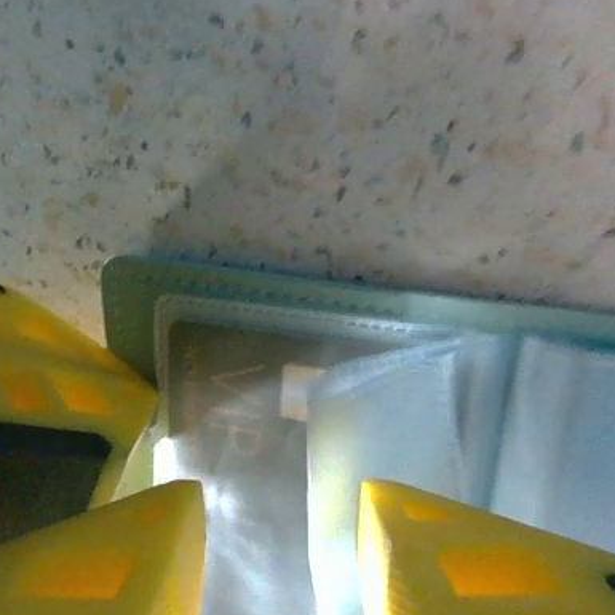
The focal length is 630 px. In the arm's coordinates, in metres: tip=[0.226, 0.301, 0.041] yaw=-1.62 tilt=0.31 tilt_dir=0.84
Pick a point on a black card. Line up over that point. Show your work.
Black card: at (232, 377)
Where the gripper would land: (309, 436)
Error right in the picture ≈ -0.015 m
Error up in the picture ≈ 0.008 m
Picture right, in the arm's axes = (cos(yaw), sin(yaw)) = (cos(-1.62), sin(-1.62)) = (-0.049, -0.999)
Picture up, in the arm's axes = (-sin(yaw), cos(yaw)) = (0.999, -0.049)
Move = error right * picture right + error up * picture up = -0.015 * (-0.049, -0.999) + 0.008 * (0.999, -0.049) = (0.009, 0.015) m
Goal = tip + move = (0.226, 0.301) + (0.009, 0.015) = (0.235, 0.316) m
Distance to move = sqrt(0.009^2 + 0.015^2) = 0.017 m
Already lined up (within 0.02 m)? 0.017 < 0.02, so yes
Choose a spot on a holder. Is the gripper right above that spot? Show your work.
Holder: at (130, 301)
Where the gripper would land: (309, 436)
Error right in the picture ≈ -0.037 m
Error up in the picture ≈ 0.022 m
Picture right, in the arm's axes = (cos(yaw), sin(yaw)) = (cos(-1.62), sin(-1.62)) = (-0.049, -0.999)
Picture up, in the arm's axes = (-sin(yaw), cos(yaw)) = (0.999, -0.049)
Move = error right * picture right + error up * picture up = -0.037 * (-0.049, -0.999) + 0.022 * (0.999, -0.049) = (0.024, 0.036) m
Goal = tip + move = (0.226, 0.301) + (0.024, 0.036) = (0.250, 0.337) m
Distance to move = sqrt(0.024^2 + 0.036^2) = 0.043 m
Lined up (within 0.02 m)? 0.043 >= 0.02, so no
